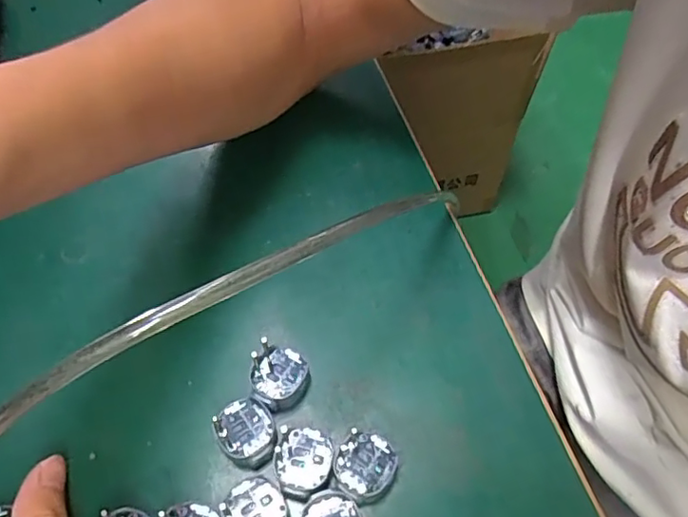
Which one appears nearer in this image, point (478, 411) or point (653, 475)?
point (478, 411)

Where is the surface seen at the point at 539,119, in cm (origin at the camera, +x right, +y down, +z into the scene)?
(44.4, -31.7, 132.5)

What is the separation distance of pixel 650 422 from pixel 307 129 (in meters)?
0.304

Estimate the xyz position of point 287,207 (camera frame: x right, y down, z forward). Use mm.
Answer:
(-32, -29, 330)

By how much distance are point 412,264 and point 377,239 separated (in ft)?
0.077

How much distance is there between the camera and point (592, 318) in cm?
42.4

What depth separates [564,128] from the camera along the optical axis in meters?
1.332

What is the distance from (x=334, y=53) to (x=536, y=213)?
105.4 centimetres

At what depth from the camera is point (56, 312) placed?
11.61 inches

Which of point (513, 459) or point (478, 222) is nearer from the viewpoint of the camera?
point (513, 459)

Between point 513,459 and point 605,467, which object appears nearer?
point 513,459

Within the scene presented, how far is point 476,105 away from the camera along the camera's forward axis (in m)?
0.977

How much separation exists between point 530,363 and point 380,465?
0.243 metres

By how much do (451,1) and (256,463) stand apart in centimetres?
22.4

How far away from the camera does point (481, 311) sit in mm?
291

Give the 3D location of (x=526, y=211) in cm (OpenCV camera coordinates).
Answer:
(40.1, -10.3, 127.5)

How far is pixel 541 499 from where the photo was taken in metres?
0.249

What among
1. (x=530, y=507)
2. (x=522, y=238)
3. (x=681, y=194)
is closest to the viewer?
(x=530, y=507)

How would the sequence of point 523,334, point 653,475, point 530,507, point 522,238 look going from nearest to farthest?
point 530,507, point 653,475, point 523,334, point 522,238

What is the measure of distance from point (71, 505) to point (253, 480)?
2.98 inches

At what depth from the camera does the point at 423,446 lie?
0.853 feet

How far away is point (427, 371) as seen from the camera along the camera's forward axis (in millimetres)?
277

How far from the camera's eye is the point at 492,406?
0.270m
